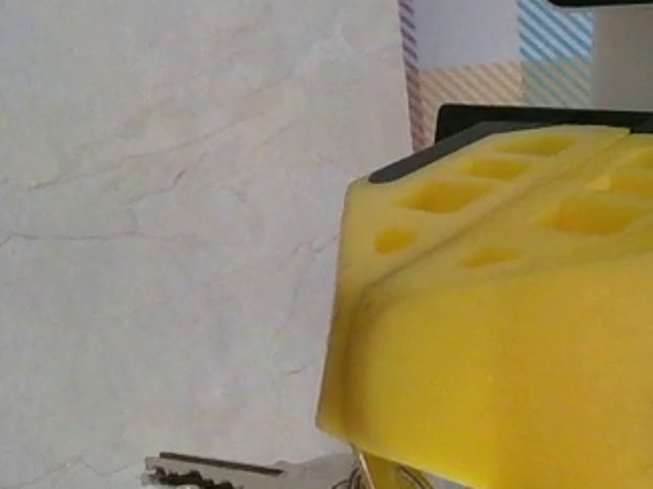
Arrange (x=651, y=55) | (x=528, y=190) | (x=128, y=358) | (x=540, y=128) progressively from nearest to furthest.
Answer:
(x=528, y=190), (x=540, y=128), (x=651, y=55), (x=128, y=358)

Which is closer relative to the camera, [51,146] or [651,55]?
[651,55]

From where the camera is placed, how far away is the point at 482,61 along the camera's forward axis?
662 millimetres

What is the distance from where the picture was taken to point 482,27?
25.76 inches

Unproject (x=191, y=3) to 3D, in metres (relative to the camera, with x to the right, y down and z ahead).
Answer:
(-0.059, -0.107, 0.358)

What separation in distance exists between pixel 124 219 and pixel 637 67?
223mm

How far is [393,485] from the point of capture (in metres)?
0.097

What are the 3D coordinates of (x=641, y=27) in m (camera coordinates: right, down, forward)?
(0.056, -0.039, 0.138)

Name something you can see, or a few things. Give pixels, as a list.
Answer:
- thin toothed key (215,477)

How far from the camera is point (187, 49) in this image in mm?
354

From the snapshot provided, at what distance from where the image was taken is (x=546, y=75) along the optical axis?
0.644m

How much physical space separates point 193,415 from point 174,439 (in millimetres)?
16

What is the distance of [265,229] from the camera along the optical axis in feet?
1.370

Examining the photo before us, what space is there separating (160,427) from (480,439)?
283 mm

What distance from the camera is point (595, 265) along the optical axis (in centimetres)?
7.1

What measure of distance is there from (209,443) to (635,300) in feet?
1.055

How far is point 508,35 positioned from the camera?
2.124ft

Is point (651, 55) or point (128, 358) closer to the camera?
point (651, 55)
